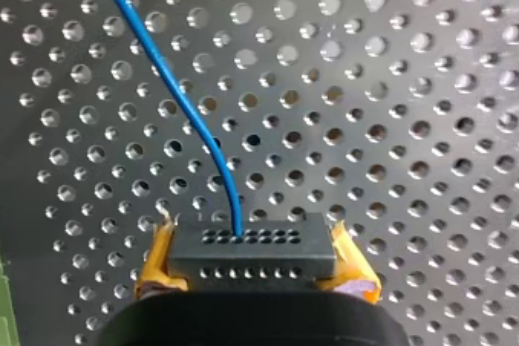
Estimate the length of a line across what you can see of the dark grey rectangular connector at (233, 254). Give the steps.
Actual size ~ 4.0 cm
Opposite edges: (168, 258), (332, 250)
Size in the image = sqrt((332 - 168)**2 + (258 - 250)**2) = 164 px
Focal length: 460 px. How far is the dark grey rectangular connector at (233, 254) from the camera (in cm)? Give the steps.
Depth = focal length * actual size / size in the image = 460 * 4.0 / 164 = 11.2 cm
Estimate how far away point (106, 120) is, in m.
0.230
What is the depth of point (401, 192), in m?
0.233
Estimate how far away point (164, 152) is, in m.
0.233
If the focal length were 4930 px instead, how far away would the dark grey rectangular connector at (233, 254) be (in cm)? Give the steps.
Depth = focal length * actual size / size in the image = 4930 * 4.0 / 164 = 120.2 cm
